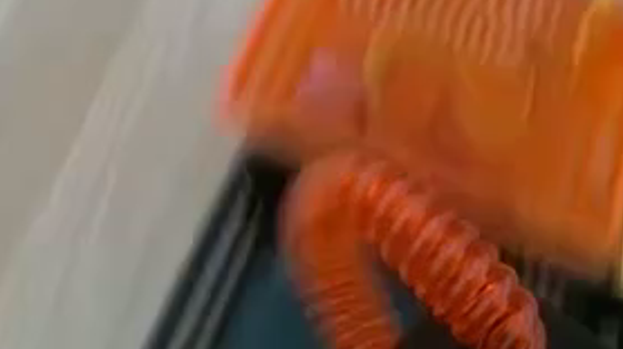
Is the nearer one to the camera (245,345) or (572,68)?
(245,345)

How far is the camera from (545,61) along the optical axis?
1.070ft

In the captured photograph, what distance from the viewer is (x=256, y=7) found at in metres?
0.341

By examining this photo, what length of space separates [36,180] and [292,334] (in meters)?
0.118

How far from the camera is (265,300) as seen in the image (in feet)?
0.947

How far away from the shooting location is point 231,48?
1.088 feet

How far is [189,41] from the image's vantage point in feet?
1.087

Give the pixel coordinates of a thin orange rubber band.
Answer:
(413, 253)

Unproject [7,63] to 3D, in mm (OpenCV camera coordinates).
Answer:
(-124, -46, 321)

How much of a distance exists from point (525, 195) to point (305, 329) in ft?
0.367

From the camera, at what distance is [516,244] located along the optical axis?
25.8cm

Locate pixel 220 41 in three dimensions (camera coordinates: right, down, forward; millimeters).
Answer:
(-39, -59, 333)

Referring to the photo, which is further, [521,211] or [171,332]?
[521,211]

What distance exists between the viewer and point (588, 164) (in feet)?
0.966

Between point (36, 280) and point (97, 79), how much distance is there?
8.8 centimetres

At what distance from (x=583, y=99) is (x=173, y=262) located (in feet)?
0.638

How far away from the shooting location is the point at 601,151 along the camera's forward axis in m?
0.285

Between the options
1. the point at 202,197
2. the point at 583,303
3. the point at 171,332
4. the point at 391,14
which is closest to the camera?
the point at 171,332
